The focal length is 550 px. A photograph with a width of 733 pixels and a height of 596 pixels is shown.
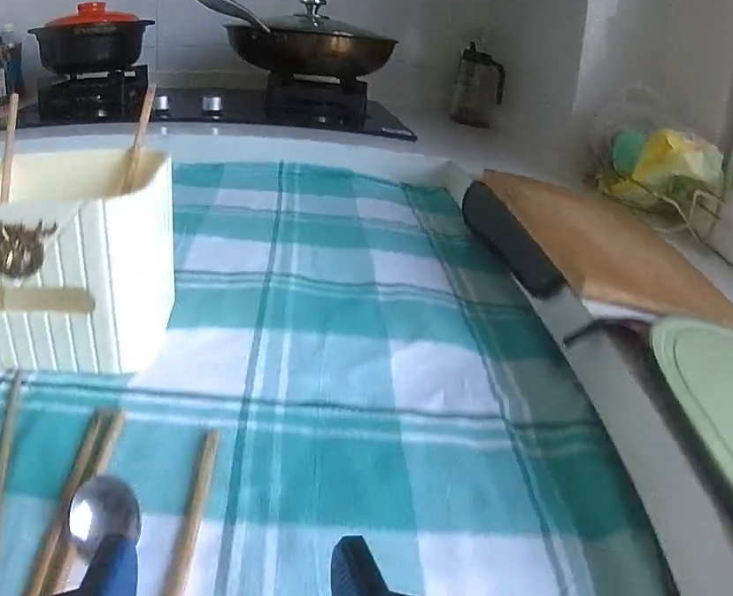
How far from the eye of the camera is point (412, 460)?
1.017 ft

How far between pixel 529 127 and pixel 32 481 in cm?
101.8

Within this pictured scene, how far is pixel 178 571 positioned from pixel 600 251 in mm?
443

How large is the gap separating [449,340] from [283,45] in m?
0.647

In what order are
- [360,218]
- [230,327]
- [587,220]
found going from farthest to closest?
[360,218], [587,220], [230,327]

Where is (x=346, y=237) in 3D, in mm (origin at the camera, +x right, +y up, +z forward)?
(-20, 65, 589)

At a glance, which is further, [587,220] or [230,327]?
[587,220]

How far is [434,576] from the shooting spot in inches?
9.45

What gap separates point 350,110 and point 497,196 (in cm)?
43.7

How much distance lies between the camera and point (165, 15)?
44.01 inches

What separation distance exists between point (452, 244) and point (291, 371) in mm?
326

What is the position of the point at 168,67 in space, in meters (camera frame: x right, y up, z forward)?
(-0.437, 0.577, 1.179)

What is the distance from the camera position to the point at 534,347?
45.1 centimetres

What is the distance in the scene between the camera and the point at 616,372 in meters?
0.349

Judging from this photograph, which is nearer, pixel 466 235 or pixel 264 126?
pixel 466 235

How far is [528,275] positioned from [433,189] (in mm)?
338

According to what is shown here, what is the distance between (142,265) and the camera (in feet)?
1.021

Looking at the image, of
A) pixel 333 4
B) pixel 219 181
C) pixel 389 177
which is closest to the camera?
pixel 219 181

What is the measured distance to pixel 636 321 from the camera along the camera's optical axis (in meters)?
0.383

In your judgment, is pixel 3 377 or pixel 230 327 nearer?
pixel 3 377

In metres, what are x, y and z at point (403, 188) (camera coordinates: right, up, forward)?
(0.058, 0.160, 0.785)

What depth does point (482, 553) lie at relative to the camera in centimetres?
25.8

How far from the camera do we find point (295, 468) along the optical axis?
0.289m
